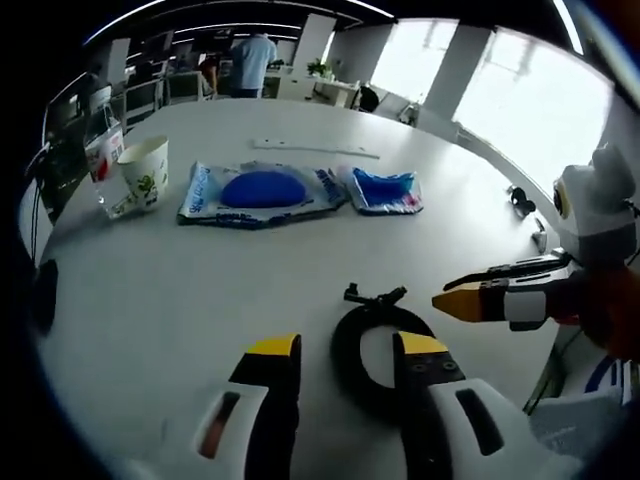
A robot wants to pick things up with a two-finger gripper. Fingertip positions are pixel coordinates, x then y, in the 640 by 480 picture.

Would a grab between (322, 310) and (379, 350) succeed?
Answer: Yes

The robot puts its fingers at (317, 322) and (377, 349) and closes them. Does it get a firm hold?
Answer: Yes

